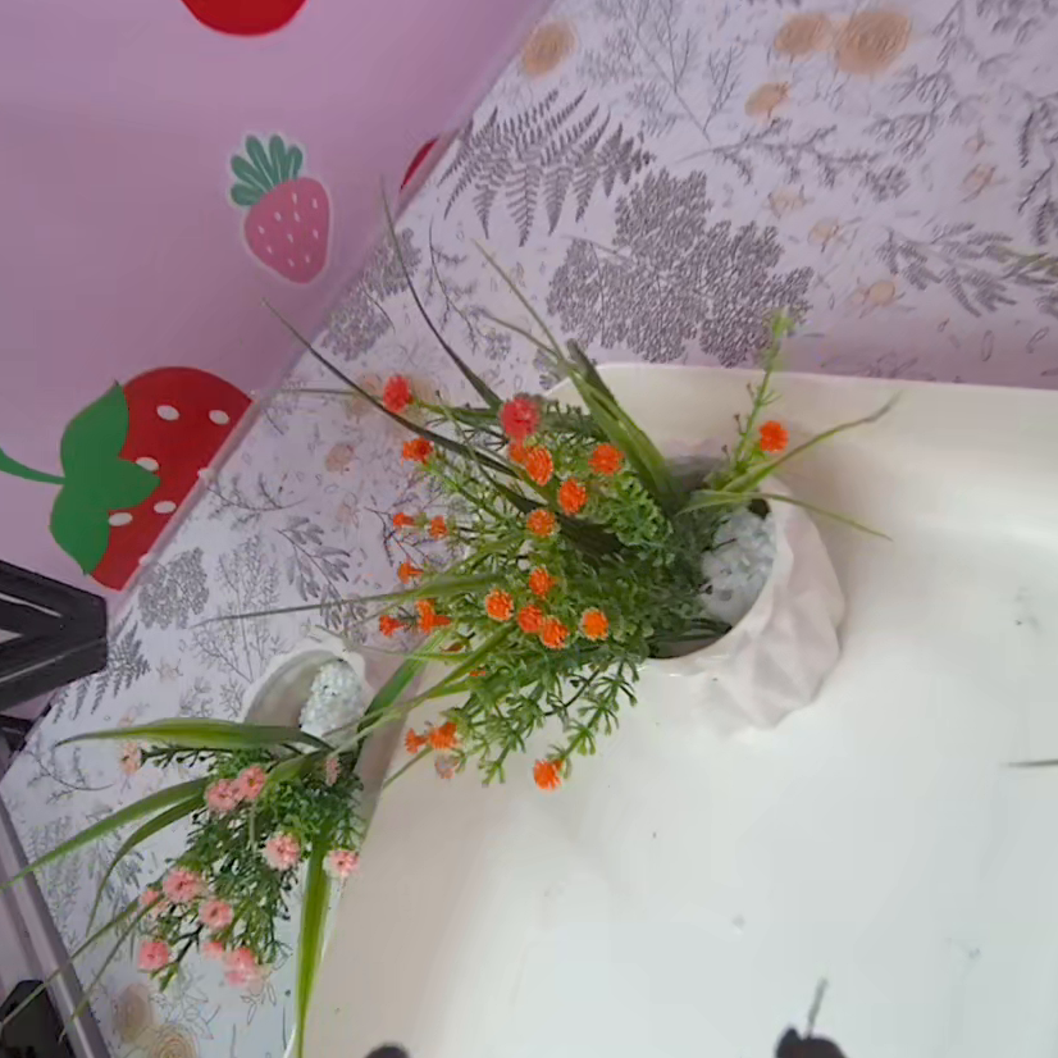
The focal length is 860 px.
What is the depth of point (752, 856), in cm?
34.1
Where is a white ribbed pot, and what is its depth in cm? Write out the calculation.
Location: (766, 665)
Opposite edges: (699, 721), (827, 551)
Size in the image = √((827 - 699)² + (721 - 551)²) = 213 px
Actual size ≈ 7.5 cm
Depth = focal length × actual size / size in the image = 860 × 7.5 / 213 = 30.3 cm
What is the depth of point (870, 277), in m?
0.399
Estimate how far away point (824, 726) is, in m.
0.343
